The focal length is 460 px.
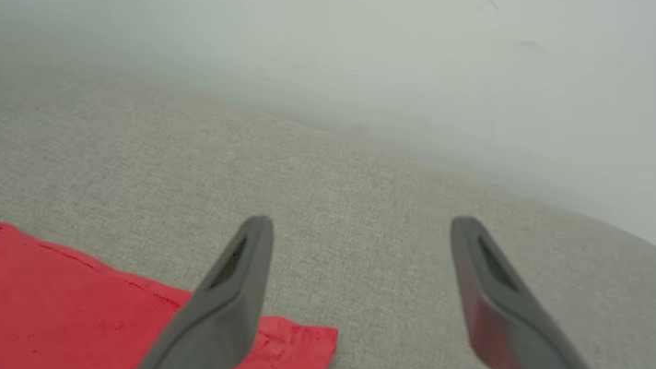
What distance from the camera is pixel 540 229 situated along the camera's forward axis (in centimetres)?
35.5

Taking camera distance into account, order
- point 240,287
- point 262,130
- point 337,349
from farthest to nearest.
point 262,130 > point 337,349 > point 240,287

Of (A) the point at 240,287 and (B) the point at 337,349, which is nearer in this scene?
(A) the point at 240,287

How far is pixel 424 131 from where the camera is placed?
20.69 inches

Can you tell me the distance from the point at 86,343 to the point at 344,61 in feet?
1.235

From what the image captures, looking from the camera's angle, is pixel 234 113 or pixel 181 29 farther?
pixel 181 29

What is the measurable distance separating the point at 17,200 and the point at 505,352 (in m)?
0.308

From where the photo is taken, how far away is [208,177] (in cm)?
32.7

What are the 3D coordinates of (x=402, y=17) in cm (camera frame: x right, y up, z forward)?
(7.5, 16.8, 45.4)

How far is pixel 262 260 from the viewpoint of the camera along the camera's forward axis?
95 mm

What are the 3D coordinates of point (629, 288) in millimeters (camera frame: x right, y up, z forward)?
(232, -79, 325)

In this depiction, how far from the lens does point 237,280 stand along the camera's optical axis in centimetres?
8.6

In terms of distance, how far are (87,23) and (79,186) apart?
361mm

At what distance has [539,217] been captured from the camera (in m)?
0.369

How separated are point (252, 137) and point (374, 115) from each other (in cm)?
20.0

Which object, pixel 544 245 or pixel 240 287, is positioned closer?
pixel 240 287

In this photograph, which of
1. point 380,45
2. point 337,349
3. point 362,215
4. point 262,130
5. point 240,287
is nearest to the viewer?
point 240,287

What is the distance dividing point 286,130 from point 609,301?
0.951 feet

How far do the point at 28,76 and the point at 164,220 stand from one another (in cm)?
20.8

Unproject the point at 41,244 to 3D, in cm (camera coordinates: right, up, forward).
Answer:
(-16.5, -3.4, 26.4)

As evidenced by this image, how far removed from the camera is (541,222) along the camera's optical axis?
1.191 feet

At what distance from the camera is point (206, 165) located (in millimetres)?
338

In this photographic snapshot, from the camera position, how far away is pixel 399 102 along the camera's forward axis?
0.514 m
